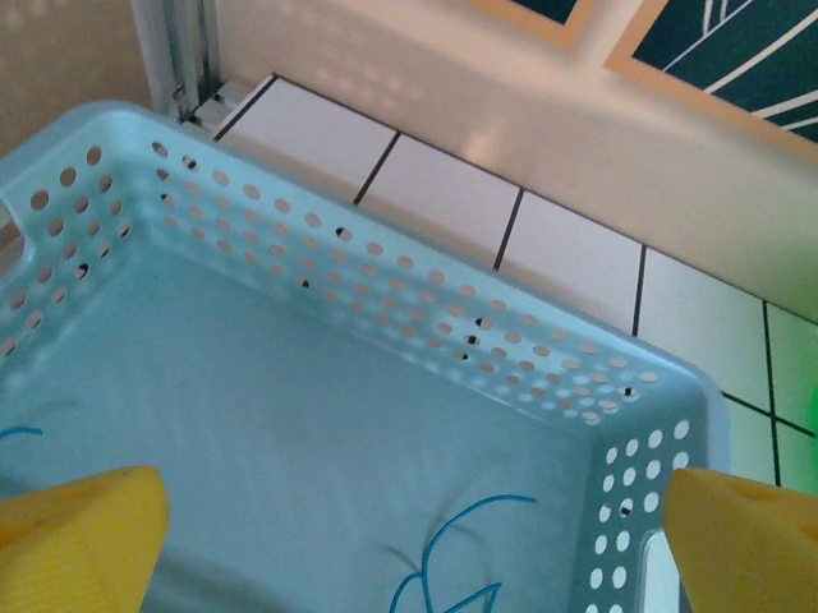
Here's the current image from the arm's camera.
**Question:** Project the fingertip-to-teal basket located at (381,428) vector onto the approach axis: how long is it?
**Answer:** 127 mm.

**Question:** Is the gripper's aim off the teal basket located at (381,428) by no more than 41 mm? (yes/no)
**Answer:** No.

